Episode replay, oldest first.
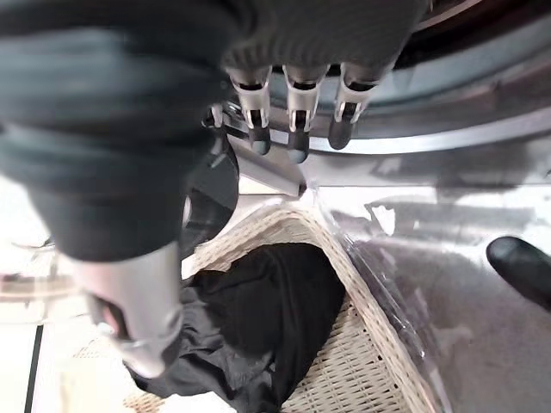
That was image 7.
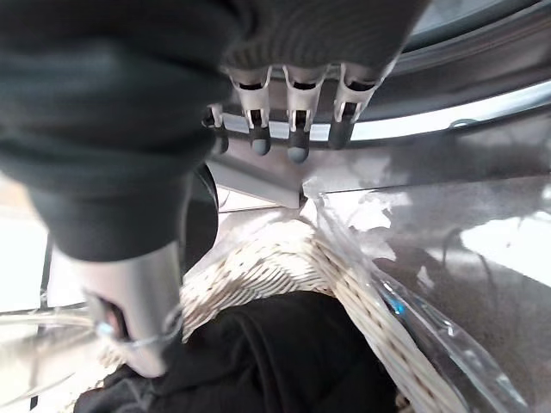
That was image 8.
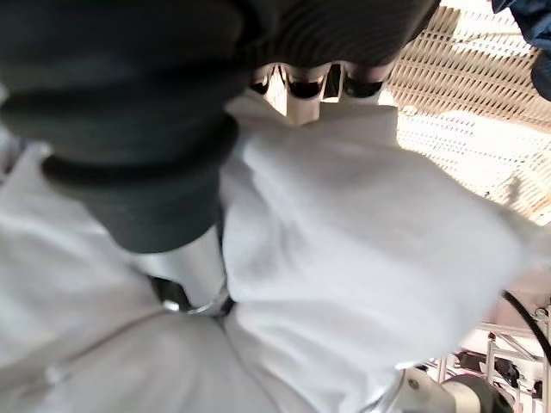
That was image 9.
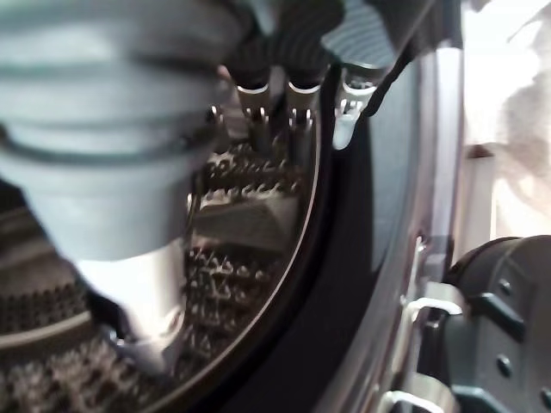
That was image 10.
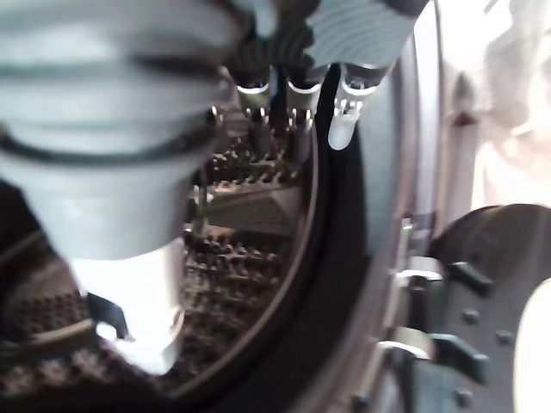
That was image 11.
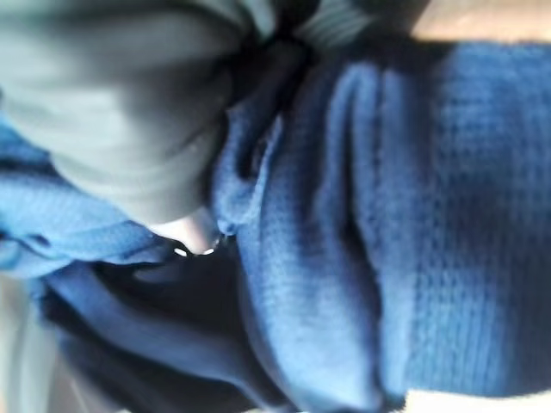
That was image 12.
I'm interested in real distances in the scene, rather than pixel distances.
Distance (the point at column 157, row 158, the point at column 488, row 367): 95 mm
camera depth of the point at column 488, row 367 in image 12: 65 mm
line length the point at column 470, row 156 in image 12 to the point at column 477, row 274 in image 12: 30 mm
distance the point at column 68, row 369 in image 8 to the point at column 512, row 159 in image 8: 461 mm
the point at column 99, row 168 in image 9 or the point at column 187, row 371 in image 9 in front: the point at column 99, row 168 in image 9
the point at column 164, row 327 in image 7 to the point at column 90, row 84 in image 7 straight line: 61 mm
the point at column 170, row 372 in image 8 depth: 159 mm
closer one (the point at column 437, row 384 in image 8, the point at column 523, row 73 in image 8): the point at column 437, row 384 in image 8
